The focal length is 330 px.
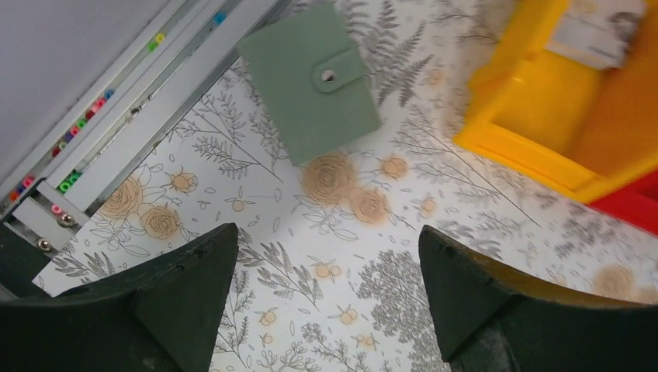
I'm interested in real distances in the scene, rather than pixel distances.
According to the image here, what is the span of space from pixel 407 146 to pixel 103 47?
0.253 m

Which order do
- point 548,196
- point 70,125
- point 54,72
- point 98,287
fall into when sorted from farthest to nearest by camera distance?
point 548,196, point 70,125, point 54,72, point 98,287

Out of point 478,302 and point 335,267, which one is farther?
point 335,267

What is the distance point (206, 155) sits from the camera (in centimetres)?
26.8

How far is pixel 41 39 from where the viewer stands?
22.2 cm

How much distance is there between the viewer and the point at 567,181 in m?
0.253

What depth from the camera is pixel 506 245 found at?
292 millimetres

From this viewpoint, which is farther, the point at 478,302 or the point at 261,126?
the point at 261,126

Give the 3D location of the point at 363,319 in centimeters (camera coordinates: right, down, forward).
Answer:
(2.9, 11.3, 28.9)

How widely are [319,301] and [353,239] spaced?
6.0cm

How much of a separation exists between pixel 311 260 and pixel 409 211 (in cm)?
9.2

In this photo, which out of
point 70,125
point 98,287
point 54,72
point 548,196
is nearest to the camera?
point 98,287

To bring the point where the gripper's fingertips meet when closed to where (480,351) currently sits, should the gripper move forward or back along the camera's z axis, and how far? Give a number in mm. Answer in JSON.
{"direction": "back", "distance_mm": 63}

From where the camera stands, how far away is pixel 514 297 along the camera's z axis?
0.072 metres

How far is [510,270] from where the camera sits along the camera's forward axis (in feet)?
0.308

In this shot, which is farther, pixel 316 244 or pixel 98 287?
pixel 316 244

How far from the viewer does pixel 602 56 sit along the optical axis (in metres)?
0.266

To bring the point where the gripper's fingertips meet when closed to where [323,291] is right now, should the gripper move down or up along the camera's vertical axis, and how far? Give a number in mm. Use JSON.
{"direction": "down", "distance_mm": 69}

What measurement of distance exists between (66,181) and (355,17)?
0.272 meters

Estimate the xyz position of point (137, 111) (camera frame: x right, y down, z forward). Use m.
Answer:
(-0.156, -0.063, 0.267)

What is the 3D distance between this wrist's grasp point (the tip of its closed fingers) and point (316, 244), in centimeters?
13.4

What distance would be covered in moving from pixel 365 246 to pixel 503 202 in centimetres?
12.6

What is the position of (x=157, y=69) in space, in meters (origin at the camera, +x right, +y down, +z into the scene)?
(-0.138, -0.096, 0.265)

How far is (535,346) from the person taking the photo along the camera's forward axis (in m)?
0.064

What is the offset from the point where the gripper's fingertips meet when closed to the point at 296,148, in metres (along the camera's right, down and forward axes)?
(-0.024, -0.051, 0.111)

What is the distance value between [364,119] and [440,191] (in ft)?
0.297

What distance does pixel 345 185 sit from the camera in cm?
27.7
